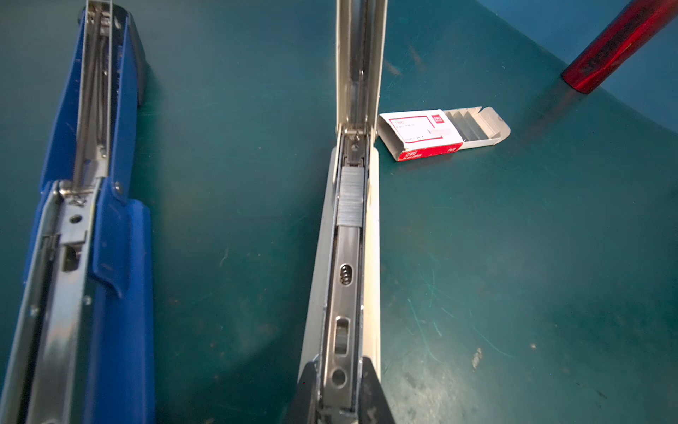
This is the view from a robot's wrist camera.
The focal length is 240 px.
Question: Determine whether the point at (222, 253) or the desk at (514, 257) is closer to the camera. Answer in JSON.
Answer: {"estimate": "point at (222, 253)"}

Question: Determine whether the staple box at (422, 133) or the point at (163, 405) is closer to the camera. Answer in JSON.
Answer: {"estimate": "point at (163, 405)"}

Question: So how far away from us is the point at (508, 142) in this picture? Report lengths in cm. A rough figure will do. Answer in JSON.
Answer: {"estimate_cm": 24}

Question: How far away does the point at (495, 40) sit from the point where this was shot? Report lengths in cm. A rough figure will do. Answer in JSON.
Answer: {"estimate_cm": 35}

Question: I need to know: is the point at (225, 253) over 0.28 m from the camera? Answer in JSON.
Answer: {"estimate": false}

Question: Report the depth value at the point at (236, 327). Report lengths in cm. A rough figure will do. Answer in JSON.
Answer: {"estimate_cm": 11}

